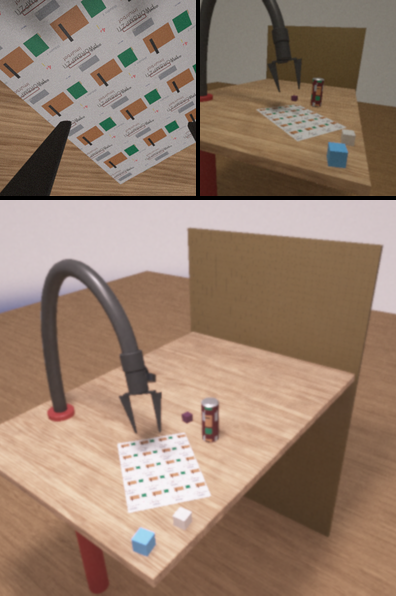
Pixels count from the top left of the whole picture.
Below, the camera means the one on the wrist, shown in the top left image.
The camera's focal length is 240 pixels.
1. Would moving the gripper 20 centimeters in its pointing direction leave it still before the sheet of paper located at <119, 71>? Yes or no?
no
